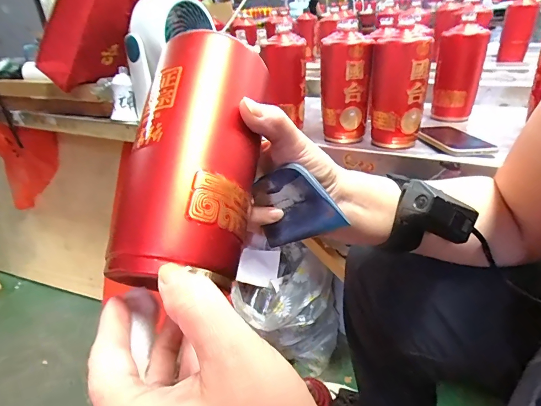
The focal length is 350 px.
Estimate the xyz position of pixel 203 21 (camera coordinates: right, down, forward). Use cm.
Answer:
(-16.4, -44.6, 85.3)

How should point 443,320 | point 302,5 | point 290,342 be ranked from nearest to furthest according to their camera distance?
point 443,320 < point 290,342 < point 302,5

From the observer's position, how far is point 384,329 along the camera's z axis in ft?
1.291

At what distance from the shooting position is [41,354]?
1015 mm

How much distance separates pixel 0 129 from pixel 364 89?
1131 millimetres

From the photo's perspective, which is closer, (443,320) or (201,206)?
(201,206)

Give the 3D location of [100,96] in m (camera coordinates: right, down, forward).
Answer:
(-0.408, -0.254, 0.830)

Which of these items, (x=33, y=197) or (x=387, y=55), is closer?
(x=387, y=55)

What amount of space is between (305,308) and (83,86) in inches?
30.23

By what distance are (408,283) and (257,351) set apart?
0.286 m

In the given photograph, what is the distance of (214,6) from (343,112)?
5.254 ft

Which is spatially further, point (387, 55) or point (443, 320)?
point (387, 55)

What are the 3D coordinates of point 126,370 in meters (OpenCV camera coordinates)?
(-0.063, 0.073, 0.150)

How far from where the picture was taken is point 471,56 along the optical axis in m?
0.655

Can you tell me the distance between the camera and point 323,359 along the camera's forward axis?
0.928 metres

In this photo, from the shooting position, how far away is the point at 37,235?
1.335m

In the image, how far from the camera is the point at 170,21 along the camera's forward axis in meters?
0.777

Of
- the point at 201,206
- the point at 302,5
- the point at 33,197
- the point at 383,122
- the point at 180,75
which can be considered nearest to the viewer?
the point at 201,206

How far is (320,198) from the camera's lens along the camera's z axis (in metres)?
0.249

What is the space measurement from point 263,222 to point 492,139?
83.5cm

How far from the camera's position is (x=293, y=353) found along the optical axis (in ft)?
3.034

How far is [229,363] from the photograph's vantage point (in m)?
0.131

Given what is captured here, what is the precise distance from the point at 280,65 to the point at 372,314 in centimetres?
41.4
